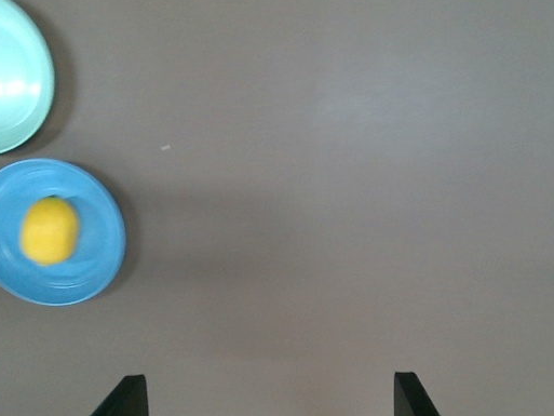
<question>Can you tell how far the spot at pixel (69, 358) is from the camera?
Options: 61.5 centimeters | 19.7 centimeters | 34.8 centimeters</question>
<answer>61.5 centimeters</answer>
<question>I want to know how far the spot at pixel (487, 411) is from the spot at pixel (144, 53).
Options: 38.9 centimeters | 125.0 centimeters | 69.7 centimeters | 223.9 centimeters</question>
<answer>69.7 centimeters</answer>
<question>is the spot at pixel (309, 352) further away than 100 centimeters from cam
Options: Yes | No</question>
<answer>No</answer>
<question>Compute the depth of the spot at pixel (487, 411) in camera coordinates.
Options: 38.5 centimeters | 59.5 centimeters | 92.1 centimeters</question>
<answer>59.5 centimeters</answer>
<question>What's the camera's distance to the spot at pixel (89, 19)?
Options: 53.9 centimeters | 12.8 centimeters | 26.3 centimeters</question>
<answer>53.9 centimeters</answer>
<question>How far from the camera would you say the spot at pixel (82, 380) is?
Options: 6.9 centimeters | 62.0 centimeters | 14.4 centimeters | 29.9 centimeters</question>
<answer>62.0 centimeters</answer>
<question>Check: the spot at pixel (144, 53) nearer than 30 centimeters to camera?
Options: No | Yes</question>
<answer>No</answer>
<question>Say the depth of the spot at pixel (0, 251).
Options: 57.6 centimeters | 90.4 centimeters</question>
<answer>57.6 centimeters</answer>
